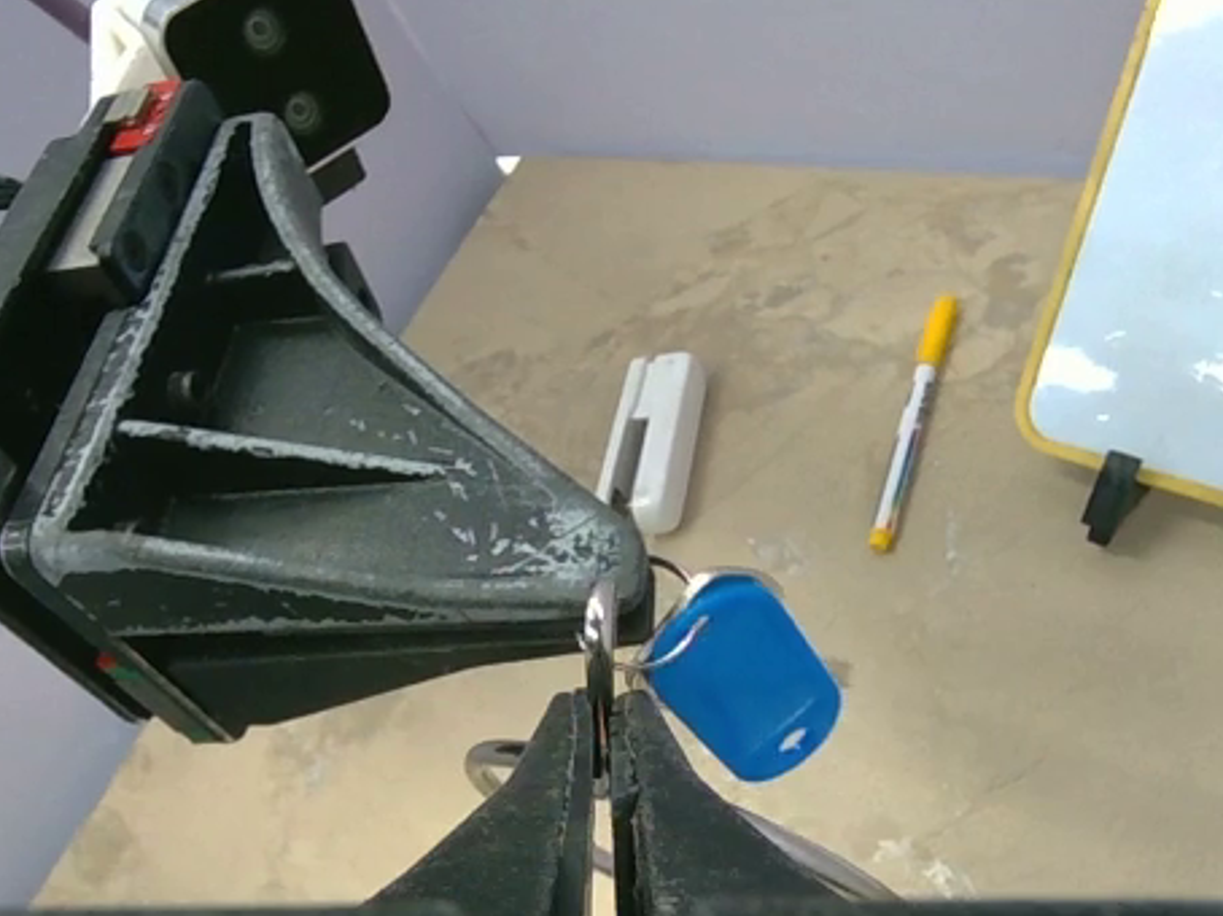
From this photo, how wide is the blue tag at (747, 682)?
Best guess: 2.2 centimeters.
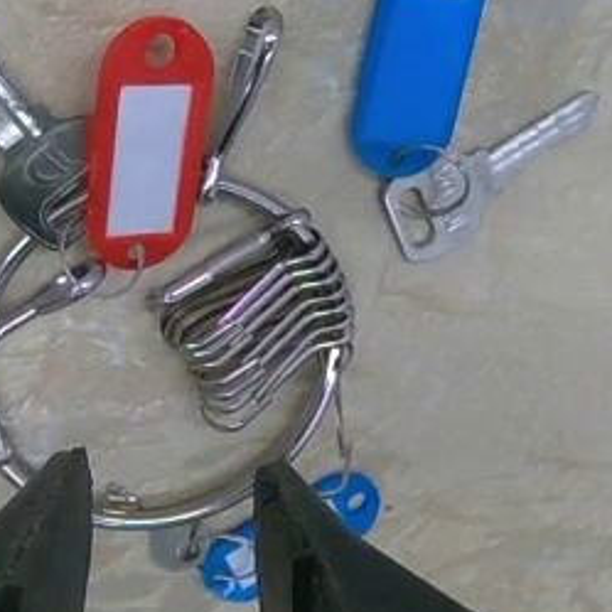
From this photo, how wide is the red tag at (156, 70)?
Best guess: 2.3 centimeters.
